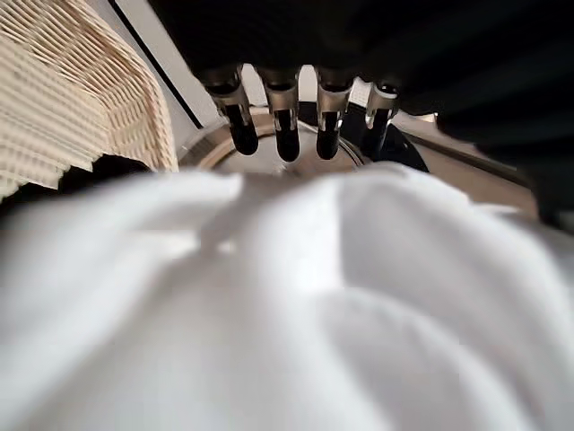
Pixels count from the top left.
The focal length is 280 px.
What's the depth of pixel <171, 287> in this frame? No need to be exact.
It's 7cm away.
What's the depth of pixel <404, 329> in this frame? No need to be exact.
It's 7cm away.
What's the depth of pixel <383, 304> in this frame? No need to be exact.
It's 7cm away.
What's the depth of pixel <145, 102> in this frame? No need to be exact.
It's 32cm away.
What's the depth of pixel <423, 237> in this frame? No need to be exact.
It's 8cm away.
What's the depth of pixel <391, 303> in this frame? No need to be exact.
It's 7cm away.
